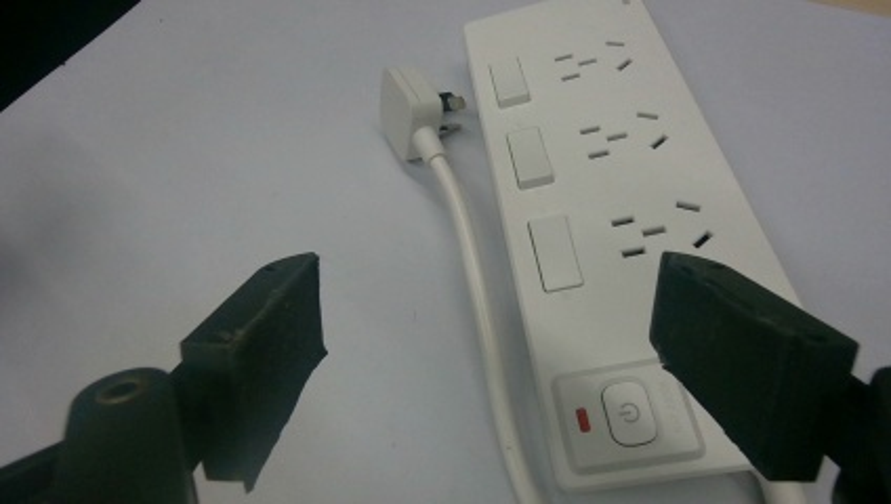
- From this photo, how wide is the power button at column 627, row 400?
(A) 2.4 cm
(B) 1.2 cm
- B
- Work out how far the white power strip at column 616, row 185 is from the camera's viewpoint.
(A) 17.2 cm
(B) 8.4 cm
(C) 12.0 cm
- A
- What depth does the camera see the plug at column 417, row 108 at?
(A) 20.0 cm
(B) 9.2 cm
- A
